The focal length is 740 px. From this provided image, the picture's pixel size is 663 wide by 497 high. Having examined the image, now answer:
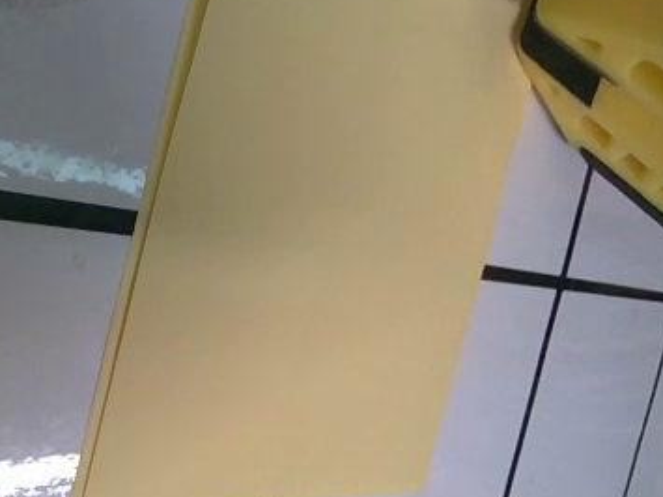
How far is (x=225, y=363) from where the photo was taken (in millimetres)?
131

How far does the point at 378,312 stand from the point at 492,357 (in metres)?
0.052

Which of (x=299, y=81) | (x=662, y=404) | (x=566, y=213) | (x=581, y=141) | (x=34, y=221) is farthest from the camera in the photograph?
(x=662, y=404)

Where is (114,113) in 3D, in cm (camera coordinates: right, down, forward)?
(-3.1, -2.0, 10.6)

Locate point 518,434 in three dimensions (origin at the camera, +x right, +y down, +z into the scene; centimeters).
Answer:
(5.4, 5.4, 21.8)

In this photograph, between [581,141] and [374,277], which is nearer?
[374,277]

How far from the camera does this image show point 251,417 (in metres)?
0.138

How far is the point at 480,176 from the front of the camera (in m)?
0.176

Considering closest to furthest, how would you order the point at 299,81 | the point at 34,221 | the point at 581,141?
the point at 34,221 → the point at 299,81 → the point at 581,141

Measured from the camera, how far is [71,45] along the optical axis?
9.9 centimetres

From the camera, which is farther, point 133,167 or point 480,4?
point 480,4

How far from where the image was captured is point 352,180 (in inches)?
5.69

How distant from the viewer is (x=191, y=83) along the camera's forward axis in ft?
0.375

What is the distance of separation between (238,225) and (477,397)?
0.322ft

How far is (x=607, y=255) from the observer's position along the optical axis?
9.25 inches

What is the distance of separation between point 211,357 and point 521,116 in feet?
0.329

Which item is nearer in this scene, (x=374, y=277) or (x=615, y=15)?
(x=615, y=15)

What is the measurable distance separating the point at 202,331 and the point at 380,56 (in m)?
0.062

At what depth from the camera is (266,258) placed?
0.133 meters

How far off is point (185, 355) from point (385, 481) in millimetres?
73

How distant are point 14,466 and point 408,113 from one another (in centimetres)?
9.8

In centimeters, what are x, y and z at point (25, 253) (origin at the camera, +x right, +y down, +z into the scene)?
(-4.3, 0.1, 10.0)

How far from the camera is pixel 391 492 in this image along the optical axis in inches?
6.97
